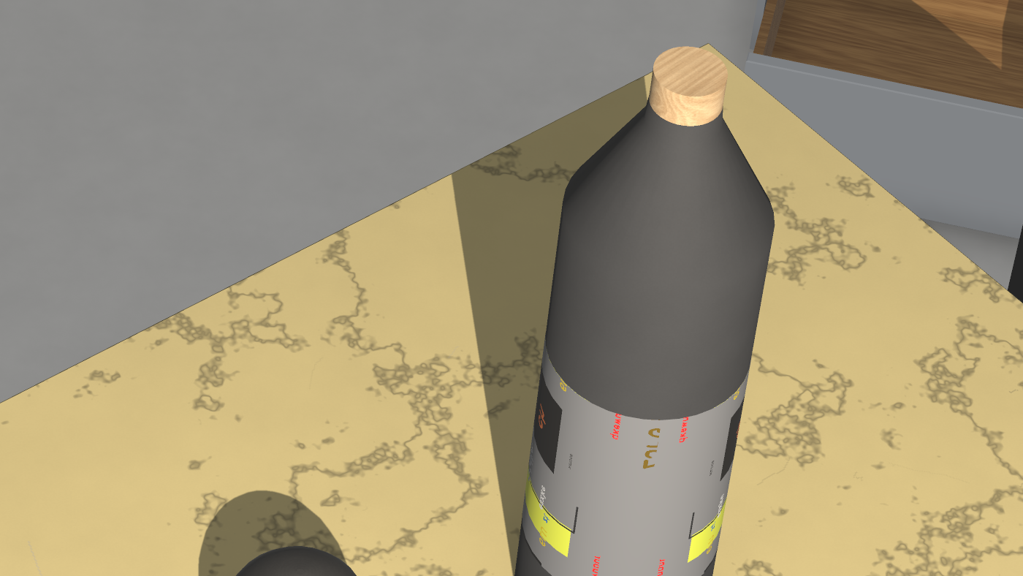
Q1. Give me the direct distance from the bottle at (648, 340) to the spot at (773, 270). Measure in m.
A1. 0.34

Q2. Calculate the distance from the spot at (568, 401) to the spot at (799, 320). Measure in m.
A2. 0.28

Q3. Is it the spot at (554, 227) or the bottle at (648, 340) that's farther from the camera?
A3. spot at (554, 227)

